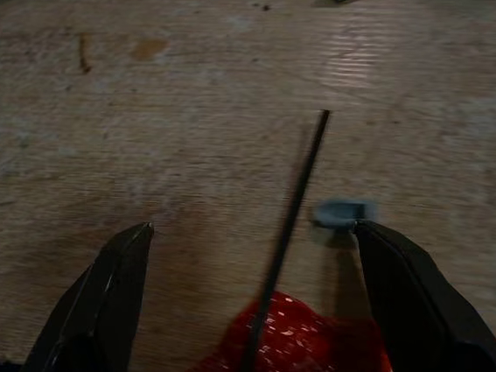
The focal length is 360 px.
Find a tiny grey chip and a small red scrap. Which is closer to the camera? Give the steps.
Tiny grey chip: pixel (342, 214), depth ≈ 11.7 cm
Small red scrap: pixel (296, 348), depth ≈ 9.6 cm
Comparison: 9.6 < 11.7
Closer: small red scrap
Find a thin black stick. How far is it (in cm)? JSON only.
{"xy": [289, 227], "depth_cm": 11.7}
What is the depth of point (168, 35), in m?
0.153
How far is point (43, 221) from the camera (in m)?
0.125
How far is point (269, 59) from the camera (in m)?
0.143
